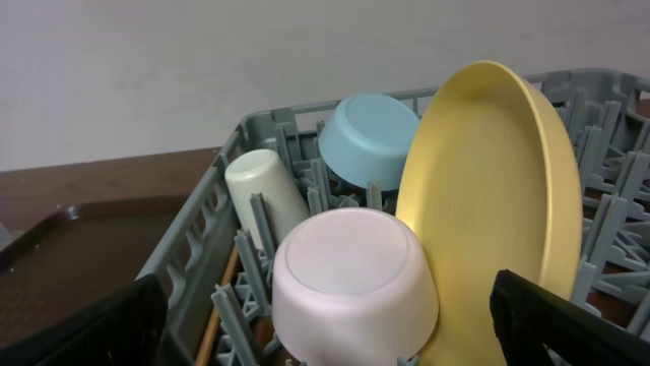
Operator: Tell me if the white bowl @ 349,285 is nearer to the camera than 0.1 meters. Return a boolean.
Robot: false
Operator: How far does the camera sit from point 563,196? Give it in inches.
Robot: It's 4.4 inches away.
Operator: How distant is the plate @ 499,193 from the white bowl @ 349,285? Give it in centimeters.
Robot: I'd say 10.0 centimeters.
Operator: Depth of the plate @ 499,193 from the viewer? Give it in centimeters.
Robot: Its depth is about 18.5 centimeters.
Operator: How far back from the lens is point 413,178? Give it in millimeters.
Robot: 282 millimeters, roughly.
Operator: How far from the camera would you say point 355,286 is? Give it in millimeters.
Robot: Point 355,286 sits about 189 millimeters away.
